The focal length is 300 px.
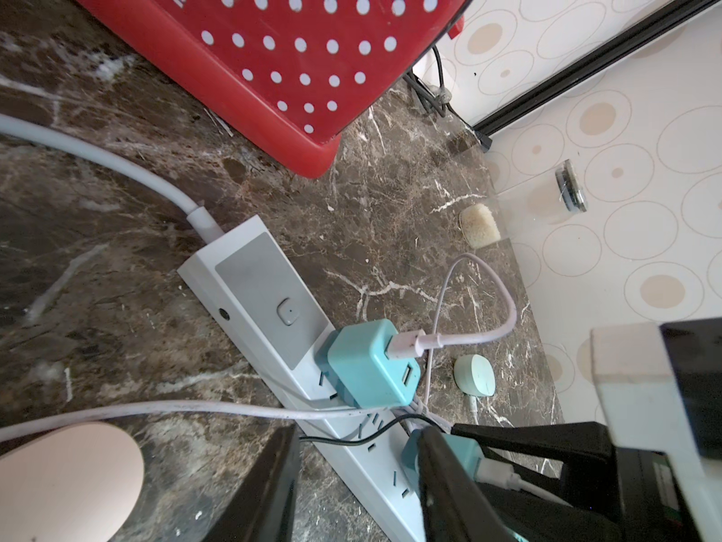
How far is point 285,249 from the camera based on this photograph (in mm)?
220

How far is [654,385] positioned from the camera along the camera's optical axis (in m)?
0.092

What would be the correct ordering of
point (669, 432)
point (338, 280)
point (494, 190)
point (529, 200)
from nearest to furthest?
point (669, 432), point (338, 280), point (529, 200), point (494, 190)

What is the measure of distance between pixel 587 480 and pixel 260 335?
181 mm

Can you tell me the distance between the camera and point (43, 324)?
4.76 inches

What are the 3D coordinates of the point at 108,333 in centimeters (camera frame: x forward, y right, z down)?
(13.5, -11.4, 2.6)

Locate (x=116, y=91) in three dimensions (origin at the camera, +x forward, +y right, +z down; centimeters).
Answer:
(16.3, -13.4, -9.2)

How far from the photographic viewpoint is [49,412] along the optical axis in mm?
116

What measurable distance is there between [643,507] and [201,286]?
0.216 meters

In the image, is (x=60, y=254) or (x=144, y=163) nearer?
(x=60, y=254)

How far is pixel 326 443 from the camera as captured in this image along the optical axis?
0.590 ft

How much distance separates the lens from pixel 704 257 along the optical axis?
21.10 inches

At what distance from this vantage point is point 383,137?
1.231 feet

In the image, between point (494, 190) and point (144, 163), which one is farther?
point (494, 190)

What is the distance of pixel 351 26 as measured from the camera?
0.152 metres

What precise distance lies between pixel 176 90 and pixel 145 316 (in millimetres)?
135

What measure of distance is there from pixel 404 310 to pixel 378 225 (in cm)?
8.7

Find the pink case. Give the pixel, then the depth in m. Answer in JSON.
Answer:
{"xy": [34, 482], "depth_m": 0.094}

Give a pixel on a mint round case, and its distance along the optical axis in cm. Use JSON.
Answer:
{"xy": [471, 379], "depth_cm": 33.0}
